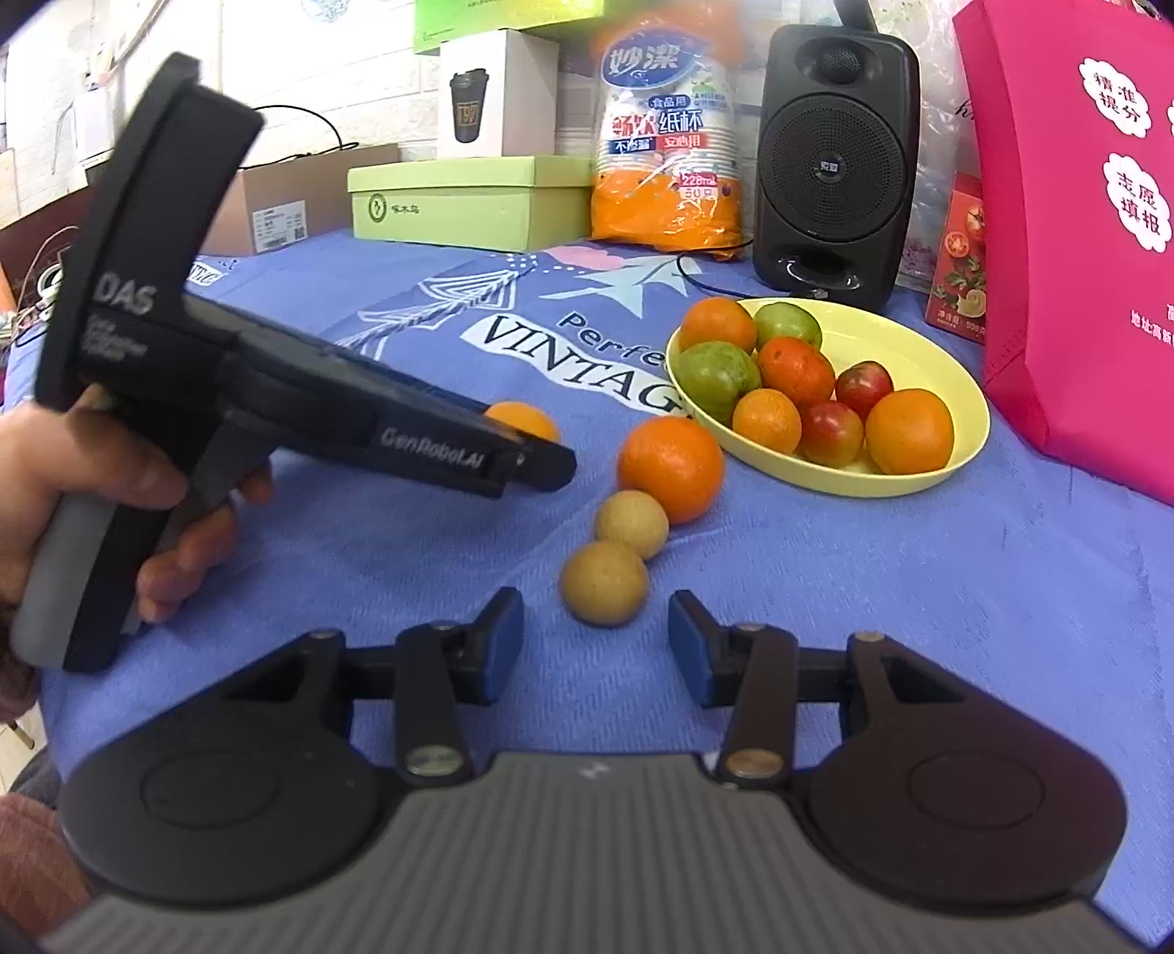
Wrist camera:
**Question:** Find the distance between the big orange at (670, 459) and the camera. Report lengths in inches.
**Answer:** 7.3 inches

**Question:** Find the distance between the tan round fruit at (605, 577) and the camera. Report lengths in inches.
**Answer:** 6.1 inches

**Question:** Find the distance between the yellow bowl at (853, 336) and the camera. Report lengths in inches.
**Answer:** 12.9 inches

